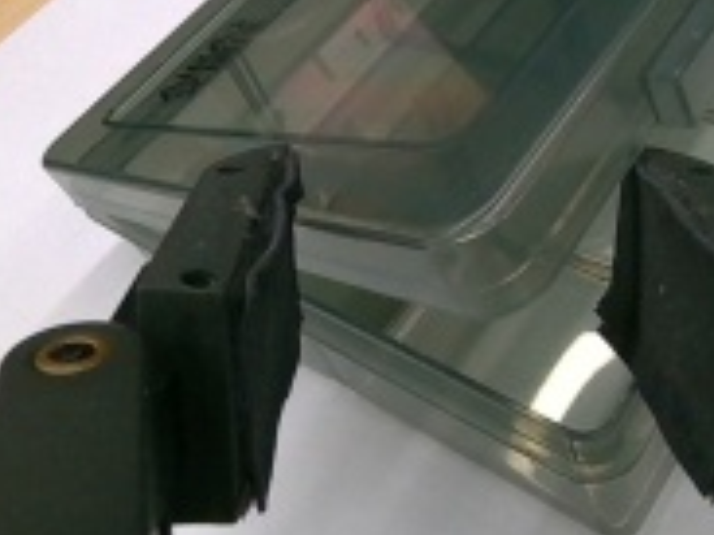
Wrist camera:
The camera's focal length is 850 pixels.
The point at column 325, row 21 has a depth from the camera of 21 cm.
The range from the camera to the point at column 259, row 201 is 10 cm.
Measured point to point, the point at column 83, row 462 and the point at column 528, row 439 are 7 cm apart.
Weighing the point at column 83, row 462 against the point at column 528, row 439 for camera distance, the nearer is the point at column 83, row 462.
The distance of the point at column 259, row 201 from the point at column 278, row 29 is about 12 cm.
